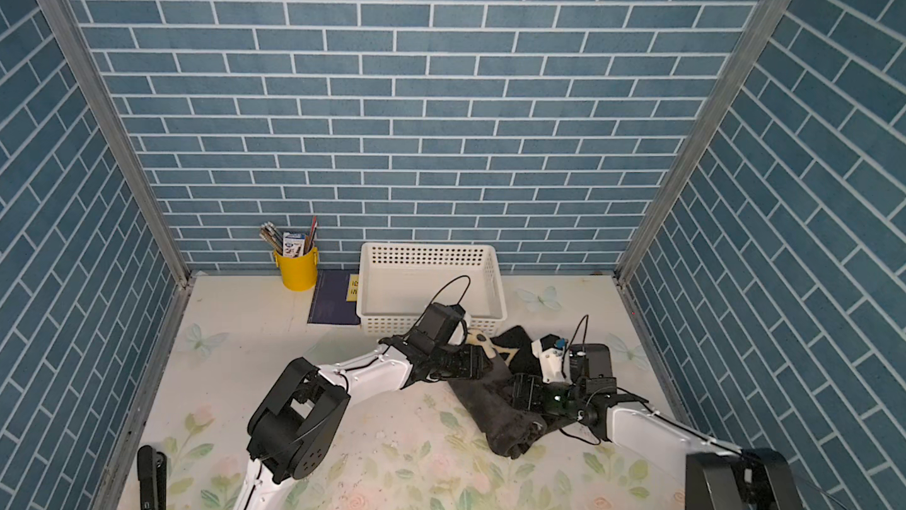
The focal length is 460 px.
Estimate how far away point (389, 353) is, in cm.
72.5
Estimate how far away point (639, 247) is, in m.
1.19
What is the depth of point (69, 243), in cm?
82.5
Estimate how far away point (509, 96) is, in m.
0.91
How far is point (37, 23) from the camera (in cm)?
75.6
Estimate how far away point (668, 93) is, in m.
0.91
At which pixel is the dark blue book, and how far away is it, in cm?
(331, 284), 119.7 cm
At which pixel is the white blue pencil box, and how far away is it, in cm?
(294, 243), 107.2 cm
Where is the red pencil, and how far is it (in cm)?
(314, 224), 112.9 cm
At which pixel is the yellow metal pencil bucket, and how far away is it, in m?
(298, 273), 1.165 m
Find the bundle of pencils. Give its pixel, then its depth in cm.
(267, 231), 107.4 cm
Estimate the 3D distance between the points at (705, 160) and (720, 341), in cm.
38.0
